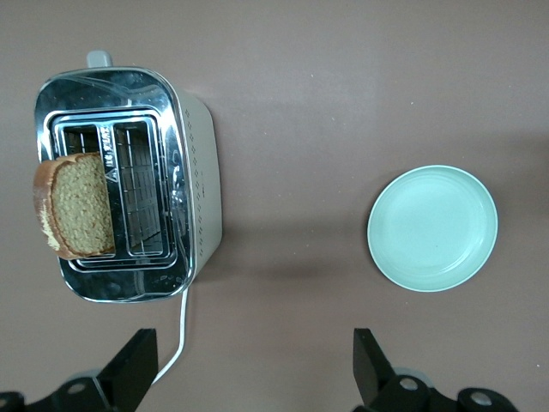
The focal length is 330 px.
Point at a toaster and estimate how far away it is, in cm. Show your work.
Pixel: (151, 132)
Edge pixels: (114, 66), (148, 300)
Span in the image = sqrt((148 - 114)**2 + (300 - 66)**2) = 236 px
True span ~ 24.4 cm
Distance = focal length * true span / span in the image = 330 * 24.4 / 236 = 34.1 cm
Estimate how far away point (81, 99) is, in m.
0.327
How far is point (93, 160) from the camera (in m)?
0.350
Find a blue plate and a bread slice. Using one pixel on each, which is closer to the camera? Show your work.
Blue plate: pixel (433, 219), depth ~ 52.2 cm
Bread slice: pixel (71, 197), depth ~ 32.0 cm
Compare the depths: 32.0 < 52.2
Closer to the camera: bread slice
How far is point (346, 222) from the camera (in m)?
0.530
